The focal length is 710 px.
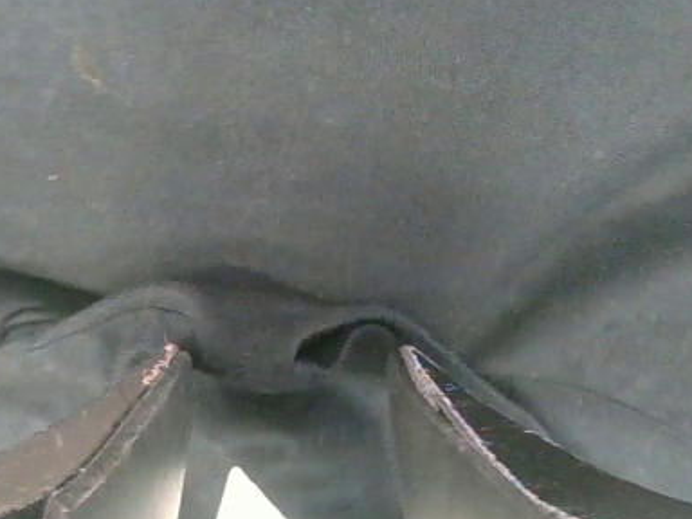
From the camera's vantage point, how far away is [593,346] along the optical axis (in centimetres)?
16.1

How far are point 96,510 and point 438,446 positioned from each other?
0.05 metres

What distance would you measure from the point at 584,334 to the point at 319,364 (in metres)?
0.06

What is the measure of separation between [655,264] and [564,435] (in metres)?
0.05

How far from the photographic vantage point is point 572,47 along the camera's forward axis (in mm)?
137

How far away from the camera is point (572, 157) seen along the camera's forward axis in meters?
0.14

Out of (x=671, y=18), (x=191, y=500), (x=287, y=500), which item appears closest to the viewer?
(x=671, y=18)

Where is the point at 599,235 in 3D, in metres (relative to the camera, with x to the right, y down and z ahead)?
(0.053, -0.005, 0.154)

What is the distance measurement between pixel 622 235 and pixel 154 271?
10.6 cm

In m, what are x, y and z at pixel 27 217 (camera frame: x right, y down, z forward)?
(-0.077, -0.010, 0.167)

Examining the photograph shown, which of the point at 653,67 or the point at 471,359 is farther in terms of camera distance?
the point at 471,359

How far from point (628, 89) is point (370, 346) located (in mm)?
76

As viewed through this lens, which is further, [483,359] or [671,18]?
[483,359]

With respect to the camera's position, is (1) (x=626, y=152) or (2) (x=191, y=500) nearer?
(1) (x=626, y=152)

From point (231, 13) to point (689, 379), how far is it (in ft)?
0.42

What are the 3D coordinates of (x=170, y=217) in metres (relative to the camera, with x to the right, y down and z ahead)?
(-0.041, -0.010, 0.164)

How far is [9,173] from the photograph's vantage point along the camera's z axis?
163 mm

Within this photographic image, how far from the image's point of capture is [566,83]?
13.9 centimetres

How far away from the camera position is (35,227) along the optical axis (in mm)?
168

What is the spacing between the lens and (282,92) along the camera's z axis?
149mm

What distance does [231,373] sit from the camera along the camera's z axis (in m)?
0.17

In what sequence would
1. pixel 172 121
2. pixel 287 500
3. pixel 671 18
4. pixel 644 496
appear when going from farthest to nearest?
pixel 287 500, pixel 172 121, pixel 671 18, pixel 644 496

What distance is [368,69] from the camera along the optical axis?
144 mm
